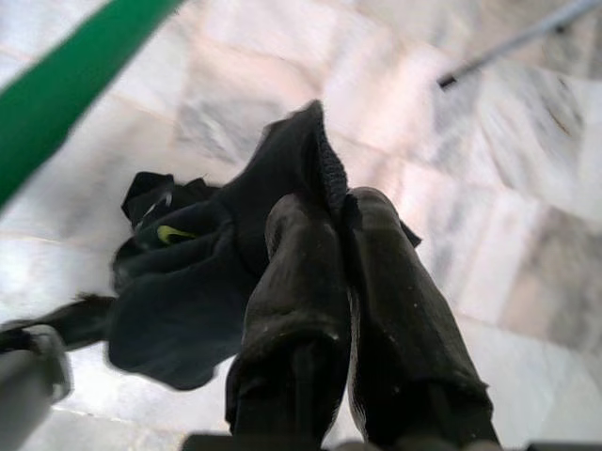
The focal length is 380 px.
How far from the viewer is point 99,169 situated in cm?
61.2

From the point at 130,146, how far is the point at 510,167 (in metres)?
0.79

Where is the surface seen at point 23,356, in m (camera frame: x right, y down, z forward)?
(-0.221, 0.107, 0.303)

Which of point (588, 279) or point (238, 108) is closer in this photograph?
point (238, 108)

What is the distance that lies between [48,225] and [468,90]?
0.86 metres

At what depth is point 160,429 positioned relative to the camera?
615 millimetres

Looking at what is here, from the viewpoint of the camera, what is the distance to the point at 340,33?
0.77 meters

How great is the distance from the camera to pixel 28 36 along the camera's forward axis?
604 millimetres

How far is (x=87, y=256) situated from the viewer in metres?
0.59

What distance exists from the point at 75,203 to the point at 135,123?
16.2 centimetres

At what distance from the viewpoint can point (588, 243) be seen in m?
0.91

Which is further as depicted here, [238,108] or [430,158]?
[430,158]

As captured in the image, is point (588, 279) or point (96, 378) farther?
point (588, 279)

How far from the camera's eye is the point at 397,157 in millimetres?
781

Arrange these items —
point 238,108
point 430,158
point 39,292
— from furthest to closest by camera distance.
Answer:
point 430,158 → point 238,108 → point 39,292

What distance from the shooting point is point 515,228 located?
85.2 cm

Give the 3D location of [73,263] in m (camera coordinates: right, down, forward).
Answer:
(-0.351, 0.064, 0.588)

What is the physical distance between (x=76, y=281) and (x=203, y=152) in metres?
0.29

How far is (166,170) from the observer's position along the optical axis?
64.6 centimetres

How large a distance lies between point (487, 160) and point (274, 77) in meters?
0.50

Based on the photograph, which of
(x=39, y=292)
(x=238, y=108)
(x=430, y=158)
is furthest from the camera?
(x=430, y=158)

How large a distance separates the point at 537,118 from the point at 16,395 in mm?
1046

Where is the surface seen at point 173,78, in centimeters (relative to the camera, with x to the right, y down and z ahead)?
(-22.1, -25.1, 66.1)
